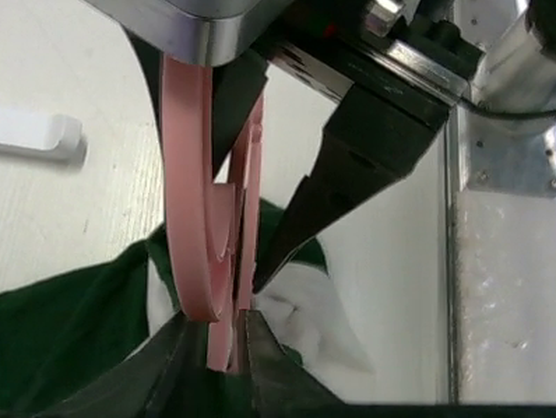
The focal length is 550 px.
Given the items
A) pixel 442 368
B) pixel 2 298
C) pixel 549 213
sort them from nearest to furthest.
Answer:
pixel 2 298 < pixel 442 368 < pixel 549 213

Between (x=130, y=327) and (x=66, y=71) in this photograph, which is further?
(x=66, y=71)

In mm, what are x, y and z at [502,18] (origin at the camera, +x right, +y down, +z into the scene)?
(190, -160, 493)

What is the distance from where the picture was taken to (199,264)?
0.118 meters

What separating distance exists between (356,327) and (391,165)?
0.953 feet

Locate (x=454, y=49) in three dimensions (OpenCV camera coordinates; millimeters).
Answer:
(39, -35, 128)

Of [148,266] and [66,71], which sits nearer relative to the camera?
[148,266]

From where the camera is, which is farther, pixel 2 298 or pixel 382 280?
pixel 382 280

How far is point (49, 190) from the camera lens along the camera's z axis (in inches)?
15.62

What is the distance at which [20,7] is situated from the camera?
448 millimetres

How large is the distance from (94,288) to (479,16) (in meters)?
0.388

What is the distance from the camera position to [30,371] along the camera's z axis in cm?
34.6

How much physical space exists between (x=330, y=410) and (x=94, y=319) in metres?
0.357

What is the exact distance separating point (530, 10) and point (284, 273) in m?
0.243

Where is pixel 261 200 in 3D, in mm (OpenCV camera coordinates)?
(-12, -6, 405)

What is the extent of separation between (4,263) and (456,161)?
1.174 ft

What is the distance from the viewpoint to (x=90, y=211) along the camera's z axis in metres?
0.396

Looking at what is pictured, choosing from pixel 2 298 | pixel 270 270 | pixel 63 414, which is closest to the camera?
pixel 63 414

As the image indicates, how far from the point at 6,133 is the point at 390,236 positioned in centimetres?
29.7

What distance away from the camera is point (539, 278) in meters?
0.435

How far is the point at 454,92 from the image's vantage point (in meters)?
0.124

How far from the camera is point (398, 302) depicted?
0.412 meters

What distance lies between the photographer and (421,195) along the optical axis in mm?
447
